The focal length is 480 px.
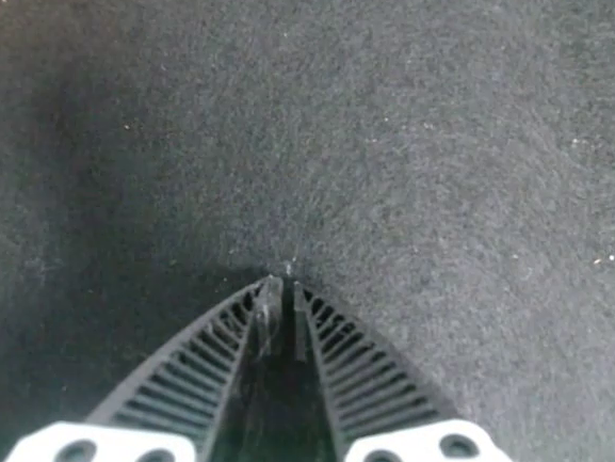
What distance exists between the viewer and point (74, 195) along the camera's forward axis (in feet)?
0.514

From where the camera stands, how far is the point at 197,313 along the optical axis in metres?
0.143

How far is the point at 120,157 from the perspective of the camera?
0.158m

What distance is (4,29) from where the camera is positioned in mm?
161

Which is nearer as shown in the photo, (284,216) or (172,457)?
(172,457)

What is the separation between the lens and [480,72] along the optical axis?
0.148m

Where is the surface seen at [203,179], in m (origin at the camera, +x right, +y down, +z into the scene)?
(-0.033, -0.016, 0.153)

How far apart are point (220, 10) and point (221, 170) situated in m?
0.053

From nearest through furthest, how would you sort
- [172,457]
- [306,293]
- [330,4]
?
[172,457] → [306,293] → [330,4]

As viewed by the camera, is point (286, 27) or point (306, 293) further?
point (286, 27)

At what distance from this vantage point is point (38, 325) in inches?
5.66

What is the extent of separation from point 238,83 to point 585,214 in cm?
11.4

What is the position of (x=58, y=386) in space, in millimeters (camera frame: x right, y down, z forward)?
(-71, 44, 139)

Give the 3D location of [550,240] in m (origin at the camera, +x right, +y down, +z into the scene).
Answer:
(0.071, 0.003, 0.140)

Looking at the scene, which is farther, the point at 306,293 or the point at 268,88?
the point at 268,88

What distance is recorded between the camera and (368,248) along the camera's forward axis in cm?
14.4

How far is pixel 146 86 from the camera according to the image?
0.159 m

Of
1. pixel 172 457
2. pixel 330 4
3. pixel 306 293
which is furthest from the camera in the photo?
pixel 330 4

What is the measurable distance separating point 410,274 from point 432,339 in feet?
0.064

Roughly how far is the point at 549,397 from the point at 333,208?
0.263 ft

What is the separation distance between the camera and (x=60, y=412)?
0.455 ft

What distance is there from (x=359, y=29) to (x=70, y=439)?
0.134 metres
